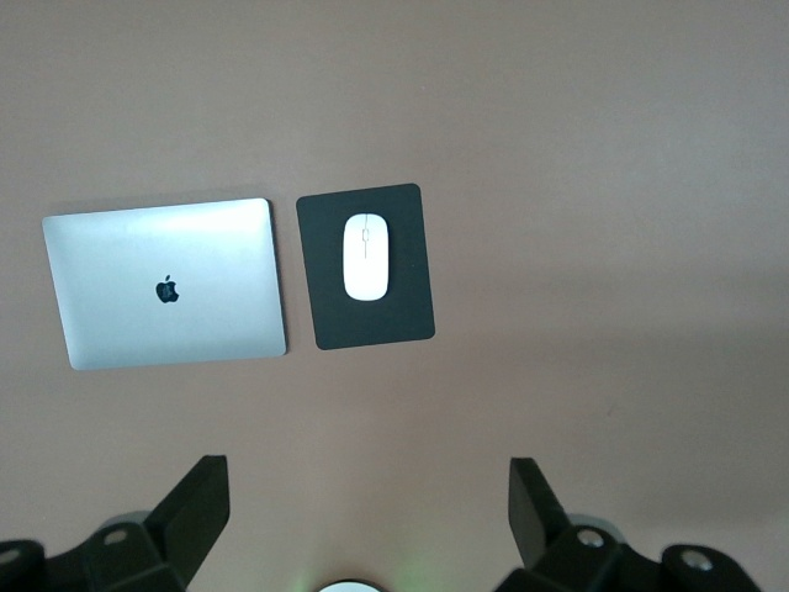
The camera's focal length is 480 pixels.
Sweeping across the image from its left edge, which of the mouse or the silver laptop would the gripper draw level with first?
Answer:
the silver laptop
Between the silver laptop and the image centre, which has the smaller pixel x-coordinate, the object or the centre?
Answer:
the object
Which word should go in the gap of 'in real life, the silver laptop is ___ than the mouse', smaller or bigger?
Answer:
bigger
